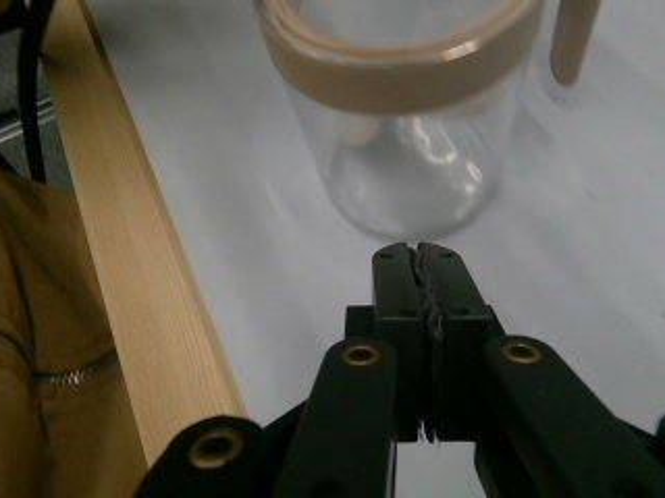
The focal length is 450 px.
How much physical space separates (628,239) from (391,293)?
13.3cm

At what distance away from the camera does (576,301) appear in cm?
16.0

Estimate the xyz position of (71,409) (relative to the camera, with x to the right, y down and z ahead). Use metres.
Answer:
(-0.106, 0.066, 0.194)

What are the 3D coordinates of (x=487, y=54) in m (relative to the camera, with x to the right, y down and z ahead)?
(0.035, -0.044, 0.100)

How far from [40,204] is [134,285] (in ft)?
0.30

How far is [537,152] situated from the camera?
0.19 meters

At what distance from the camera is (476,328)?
0.07 metres

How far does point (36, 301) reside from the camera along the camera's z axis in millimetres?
214

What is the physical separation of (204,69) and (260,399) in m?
0.18

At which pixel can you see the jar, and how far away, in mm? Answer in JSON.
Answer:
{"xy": [408, 115], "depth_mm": 110}

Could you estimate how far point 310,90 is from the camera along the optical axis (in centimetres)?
11.7

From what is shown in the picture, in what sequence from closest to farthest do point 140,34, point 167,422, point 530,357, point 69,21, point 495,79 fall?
point 530,357 → point 495,79 → point 167,422 → point 140,34 → point 69,21

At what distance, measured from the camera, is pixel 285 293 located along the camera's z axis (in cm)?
18.6

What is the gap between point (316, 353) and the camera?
0.566 feet

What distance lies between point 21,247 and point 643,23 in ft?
1.05

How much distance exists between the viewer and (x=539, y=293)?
0.539ft

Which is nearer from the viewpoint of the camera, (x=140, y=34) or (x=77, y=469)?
(x=77, y=469)

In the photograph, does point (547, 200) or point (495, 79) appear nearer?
point (495, 79)
